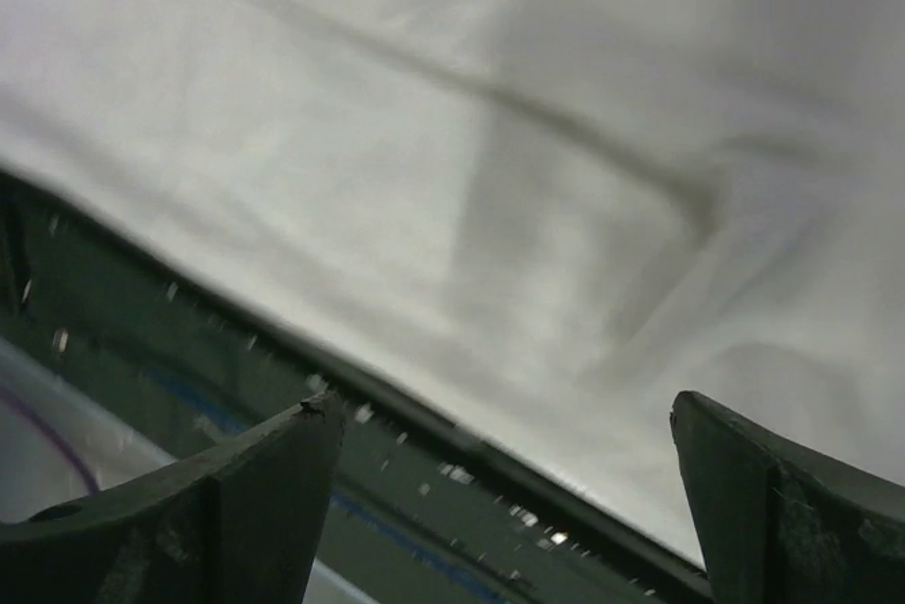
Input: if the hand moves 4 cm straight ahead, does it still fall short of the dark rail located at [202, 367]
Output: Yep
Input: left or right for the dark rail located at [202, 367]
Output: Left
